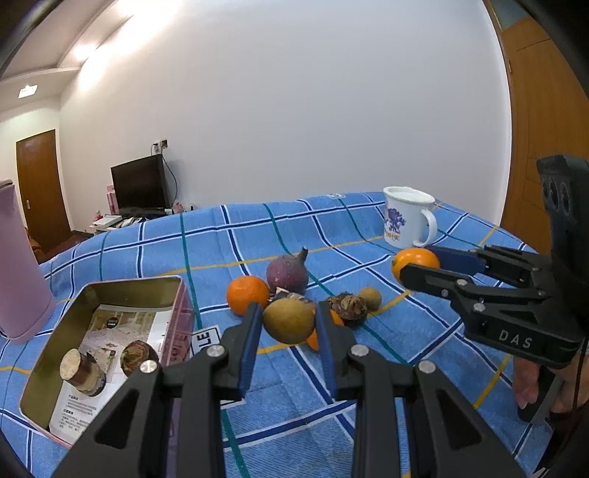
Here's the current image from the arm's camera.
Q1. Depth ordering question: the point at (476, 243) in front of the point at (317, 167) relative to the camera?
[A] No
[B] Yes
A1. [B]

Q2. The point at (135, 336) and the point at (176, 122): which of them is farther from the lens?
[A] the point at (176, 122)
[B] the point at (135, 336)
A2. [A]

Q3. Who is nearer to the camera, the point at (114, 355) or the point at (200, 105)?
[A] the point at (114, 355)
[B] the point at (200, 105)
A3. [A]

Q4. What is the distance between the camera and the point at (255, 420)?
[A] 0.129 m
[B] 0.229 m
A4. [A]

Q5. How far is the point at (114, 355) located from the point at (255, 420)?
[A] 0.161 m
[B] 0.273 m
A5. [A]

